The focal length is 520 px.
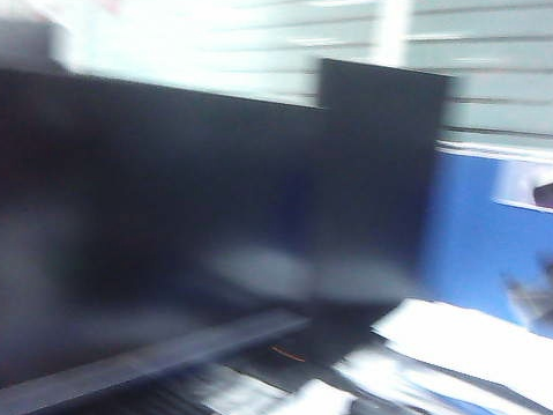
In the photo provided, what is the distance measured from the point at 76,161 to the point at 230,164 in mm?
217

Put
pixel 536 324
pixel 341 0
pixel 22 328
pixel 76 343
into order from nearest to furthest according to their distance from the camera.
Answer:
pixel 536 324 → pixel 22 328 → pixel 76 343 → pixel 341 0

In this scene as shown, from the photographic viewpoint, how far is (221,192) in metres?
0.706

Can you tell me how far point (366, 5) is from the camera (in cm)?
128.2

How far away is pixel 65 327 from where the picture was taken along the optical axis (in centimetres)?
58.1

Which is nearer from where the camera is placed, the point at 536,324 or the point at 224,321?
the point at 536,324

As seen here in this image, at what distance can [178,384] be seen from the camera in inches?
30.68

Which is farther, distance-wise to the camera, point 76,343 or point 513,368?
point 513,368

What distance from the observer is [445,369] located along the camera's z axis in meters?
0.855

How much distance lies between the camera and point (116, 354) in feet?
2.099

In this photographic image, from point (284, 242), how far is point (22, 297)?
40.6cm

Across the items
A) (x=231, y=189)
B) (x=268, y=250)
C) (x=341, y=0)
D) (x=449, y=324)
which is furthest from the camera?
(x=341, y=0)

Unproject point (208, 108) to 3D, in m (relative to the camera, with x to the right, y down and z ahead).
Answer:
(-0.085, -0.124, 0.657)

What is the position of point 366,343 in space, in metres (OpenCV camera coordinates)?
(0.181, 0.275, 1.052)

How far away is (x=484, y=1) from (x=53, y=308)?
1.013 m

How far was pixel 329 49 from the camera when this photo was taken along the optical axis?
4.445 ft

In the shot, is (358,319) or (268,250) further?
(358,319)

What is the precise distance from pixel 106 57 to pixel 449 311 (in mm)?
1501

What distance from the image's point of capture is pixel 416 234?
3.673 ft

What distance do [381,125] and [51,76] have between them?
58.5cm

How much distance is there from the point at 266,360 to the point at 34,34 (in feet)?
2.271

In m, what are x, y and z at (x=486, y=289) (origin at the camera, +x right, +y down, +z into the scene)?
(0.423, 0.165, 1.056)

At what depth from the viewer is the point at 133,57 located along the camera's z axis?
1.829m
